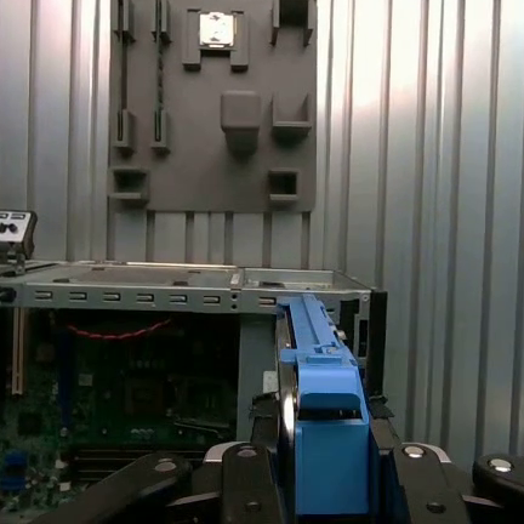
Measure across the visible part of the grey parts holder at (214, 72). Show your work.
Real span ≈ 20.2 cm
Opposite edges: (110, 102), (315, 102)
Span in the image = 315 - 110 = 205 px
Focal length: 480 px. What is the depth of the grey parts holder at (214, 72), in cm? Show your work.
Depth = focal length × real span / span in the image = 480 × 20.2 / 205 = 47.3 cm
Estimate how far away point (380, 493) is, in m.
0.124
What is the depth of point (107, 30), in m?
0.481
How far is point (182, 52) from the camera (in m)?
0.471
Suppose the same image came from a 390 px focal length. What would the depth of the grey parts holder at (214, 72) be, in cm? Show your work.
Depth = focal length × real span / span in the image = 390 × 20.2 / 205 = 38.4 cm
